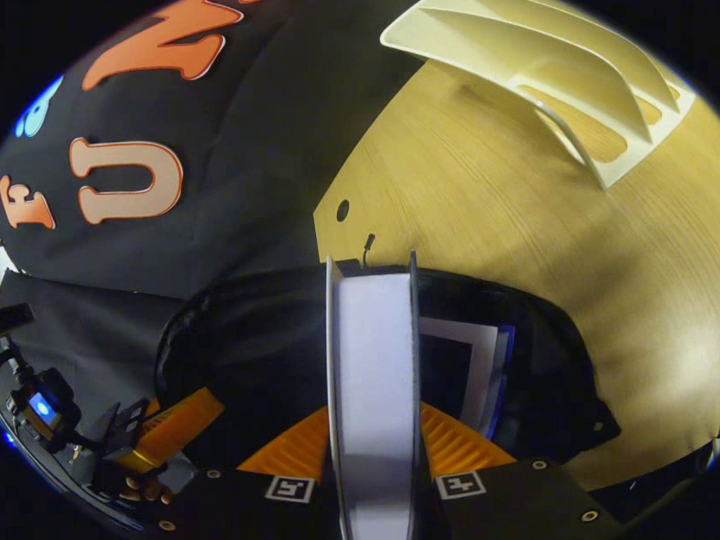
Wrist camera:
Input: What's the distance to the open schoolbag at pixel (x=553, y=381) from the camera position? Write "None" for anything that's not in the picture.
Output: 16.2 centimetres.
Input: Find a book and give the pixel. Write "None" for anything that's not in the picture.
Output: (x=374, y=389)
